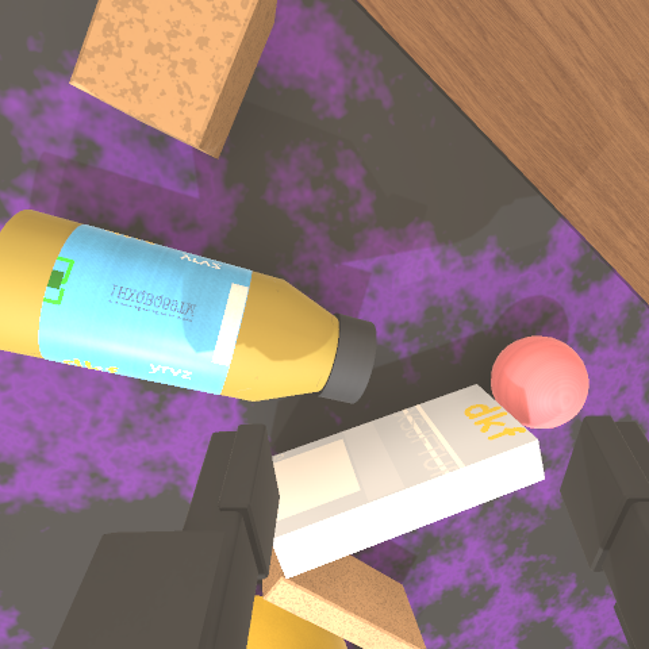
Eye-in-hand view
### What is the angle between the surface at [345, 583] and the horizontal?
90°

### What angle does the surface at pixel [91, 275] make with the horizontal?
33°

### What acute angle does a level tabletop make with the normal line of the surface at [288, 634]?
0°

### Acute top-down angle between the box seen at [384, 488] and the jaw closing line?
14°

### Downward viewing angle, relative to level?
72°

